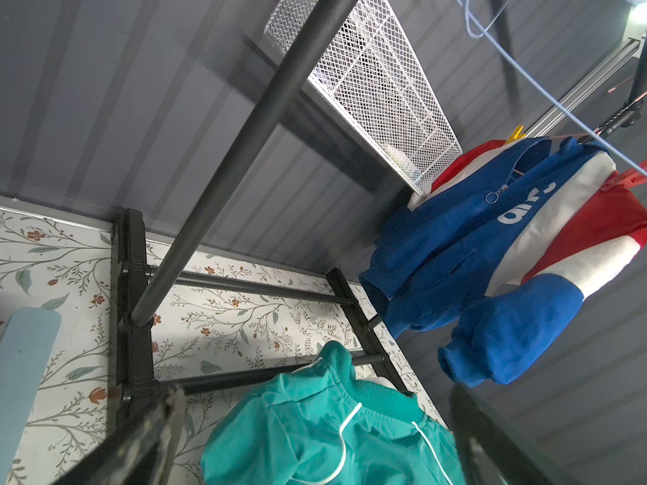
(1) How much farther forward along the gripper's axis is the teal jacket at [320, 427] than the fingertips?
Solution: 0.093 metres
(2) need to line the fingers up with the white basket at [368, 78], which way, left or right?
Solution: right
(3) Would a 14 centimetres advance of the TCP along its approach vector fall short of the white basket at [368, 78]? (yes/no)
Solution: yes
